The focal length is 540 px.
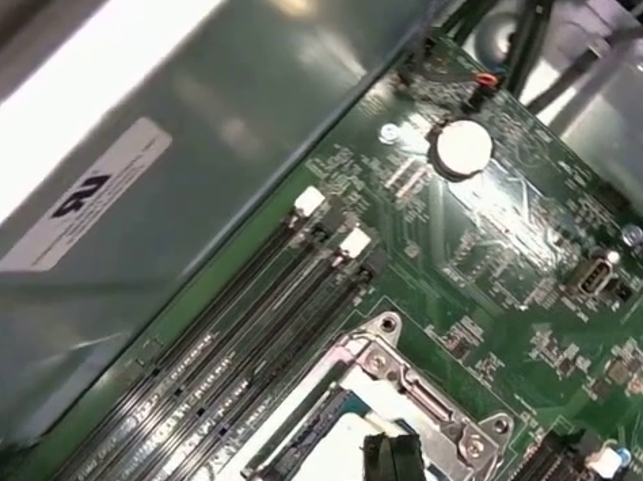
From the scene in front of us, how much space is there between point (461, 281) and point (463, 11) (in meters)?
0.111

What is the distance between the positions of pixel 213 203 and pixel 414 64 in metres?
0.087

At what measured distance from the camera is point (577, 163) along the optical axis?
0.199 metres

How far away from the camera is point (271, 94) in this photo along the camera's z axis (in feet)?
0.401

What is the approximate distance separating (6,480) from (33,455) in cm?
1.1

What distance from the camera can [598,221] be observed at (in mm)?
198

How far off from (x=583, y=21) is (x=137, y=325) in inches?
8.50

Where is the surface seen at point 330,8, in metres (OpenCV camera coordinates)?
(0.002, -0.048, 0.112)

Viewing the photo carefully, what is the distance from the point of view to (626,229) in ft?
0.647

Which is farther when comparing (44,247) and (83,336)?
(83,336)

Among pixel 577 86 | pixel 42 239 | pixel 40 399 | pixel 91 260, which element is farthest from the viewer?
pixel 577 86

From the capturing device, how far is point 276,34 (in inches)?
3.88

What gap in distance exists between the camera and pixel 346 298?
0.625ft

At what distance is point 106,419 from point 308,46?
0.470ft

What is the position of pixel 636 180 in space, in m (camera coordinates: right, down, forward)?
(0.129, -0.025, 0.212)

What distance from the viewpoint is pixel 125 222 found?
0.106m

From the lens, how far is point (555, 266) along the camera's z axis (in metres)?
0.196

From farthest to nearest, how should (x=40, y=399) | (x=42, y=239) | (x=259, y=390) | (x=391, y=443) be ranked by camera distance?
1. (x=259, y=390)
2. (x=40, y=399)
3. (x=391, y=443)
4. (x=42, y=239)

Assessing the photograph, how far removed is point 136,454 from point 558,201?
0.177 metres

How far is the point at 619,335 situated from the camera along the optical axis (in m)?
0.195

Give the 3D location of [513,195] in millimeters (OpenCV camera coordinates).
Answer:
(72, -17, 197)

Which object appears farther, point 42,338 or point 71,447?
point 71,447

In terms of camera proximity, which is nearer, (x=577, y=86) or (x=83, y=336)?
(x=83, y=336)
